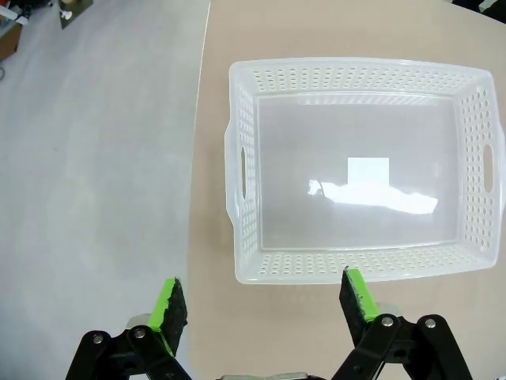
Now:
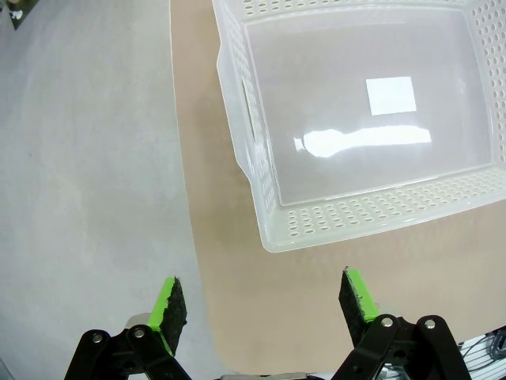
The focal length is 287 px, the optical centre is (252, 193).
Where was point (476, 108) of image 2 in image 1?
[448, 189]
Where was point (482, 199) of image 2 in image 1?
[428, 270]
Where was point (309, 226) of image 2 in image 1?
[275, 269]
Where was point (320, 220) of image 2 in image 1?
[286, 266]
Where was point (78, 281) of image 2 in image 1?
[76, 278]
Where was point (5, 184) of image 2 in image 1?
[26, 171]
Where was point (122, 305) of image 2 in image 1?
[113, 310]
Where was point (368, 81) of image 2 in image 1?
[349, 158]
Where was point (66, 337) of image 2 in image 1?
[51, 328]
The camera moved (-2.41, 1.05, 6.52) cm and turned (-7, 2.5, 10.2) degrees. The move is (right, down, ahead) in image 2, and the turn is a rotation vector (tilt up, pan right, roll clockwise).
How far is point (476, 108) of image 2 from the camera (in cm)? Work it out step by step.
In image 1: (448, 189)
Lens distortion: too large to triangulate
Estimated depth ≈ 23.4 cm
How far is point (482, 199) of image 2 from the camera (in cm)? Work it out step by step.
In image 1: (428, 270)
Lens distortion: too large to triangulate
Estimated depth ≈ 18.6 cm
